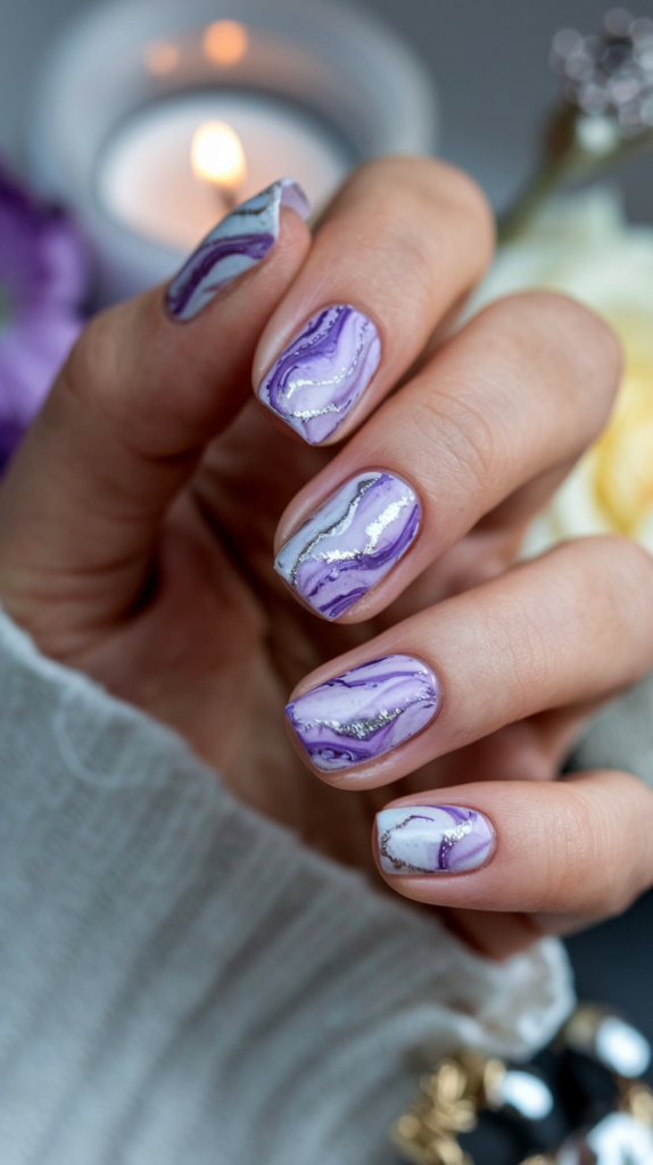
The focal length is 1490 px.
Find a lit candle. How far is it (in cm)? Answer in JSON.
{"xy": [211, 162], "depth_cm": 22.4}
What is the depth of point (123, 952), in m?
0.17
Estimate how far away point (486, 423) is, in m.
0.14
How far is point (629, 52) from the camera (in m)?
0.19
